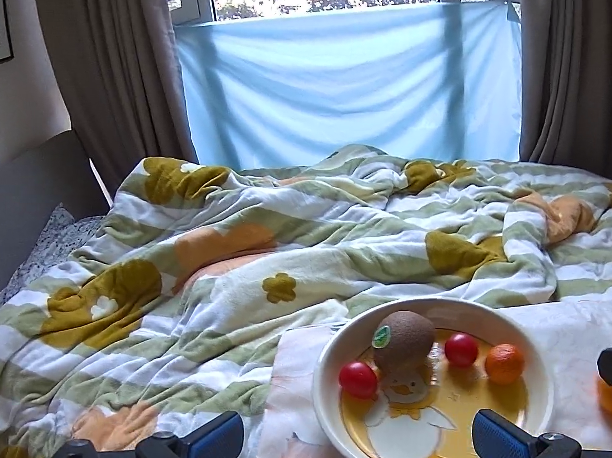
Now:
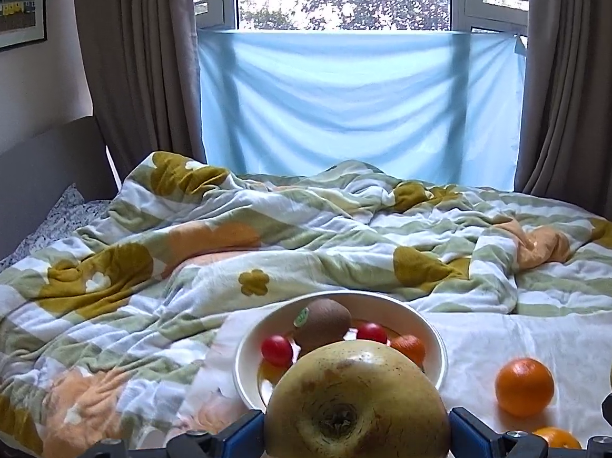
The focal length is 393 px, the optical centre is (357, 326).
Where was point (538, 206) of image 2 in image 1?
[551, 175]
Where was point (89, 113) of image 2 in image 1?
[67, 127]
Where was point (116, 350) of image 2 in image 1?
[137, 381]
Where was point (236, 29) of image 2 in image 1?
[214, 21]
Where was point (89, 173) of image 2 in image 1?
[76, 190]
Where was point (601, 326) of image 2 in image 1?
out of view
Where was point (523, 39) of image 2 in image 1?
[515, 6]
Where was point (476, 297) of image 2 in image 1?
[524, 280]
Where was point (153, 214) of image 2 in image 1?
[152, 225]
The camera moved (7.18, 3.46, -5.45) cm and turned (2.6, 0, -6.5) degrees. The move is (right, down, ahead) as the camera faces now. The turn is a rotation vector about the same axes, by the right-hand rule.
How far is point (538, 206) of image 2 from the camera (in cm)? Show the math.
Match in image 1: (551, 175)
Lens distortion: too large to triangulate
Depth by eye ≈ 115.1 cm
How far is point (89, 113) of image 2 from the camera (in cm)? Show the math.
Match in image 1: (67, 127)
Lens distortion: too large to triangulate
Depth by eye ≈ 114.7 cm
